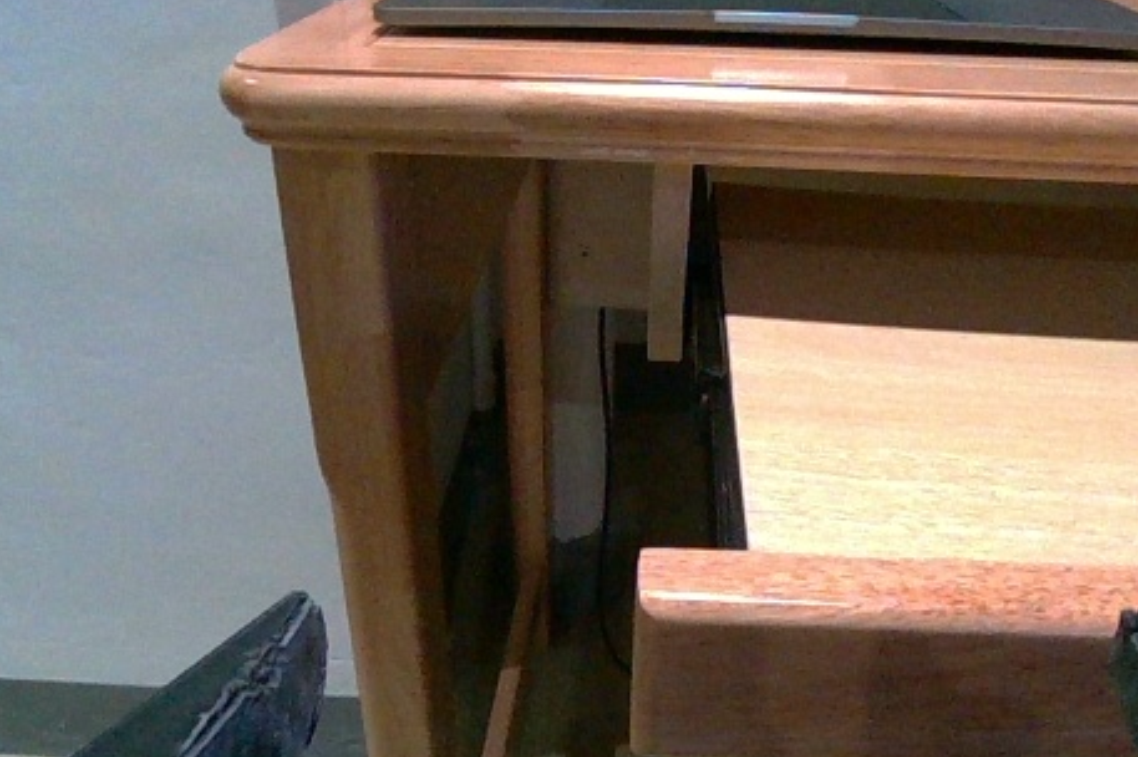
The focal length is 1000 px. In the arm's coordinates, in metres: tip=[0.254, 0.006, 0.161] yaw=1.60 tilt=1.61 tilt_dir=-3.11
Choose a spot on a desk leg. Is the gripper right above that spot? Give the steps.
Desk leg: pixel (394, 235)
Where the gripper would land: below the image
Gap right in the image ≈ -0.093 m
Gap up in the image ≈ 0.278 m
Image right, in the arm's axes = (cos(yaw), sin(yaw)) = (cos(1.60), sin(1.60)) = (-0.029, 1.000)
Image up, in the arm's axes = (-sin(yaw), cos(yaw)) = (-1.000, -0.029)
Move = gap right × image right + gap up × image up = -0.093 × (-0.029, 1.000) + 0.278 × (-1.000, -0.029) = (-0.275, -0.101) m
Goal = tip + move = (0.254, 0.006) + (-0.275, -0.101) = (-0.021, -0.095) m
Length of the move = √((-0.275)² + (-0.101)²) = 0.293 m
Lined up (within 0.02 m)? 0.293 ≥ 0.02, so no
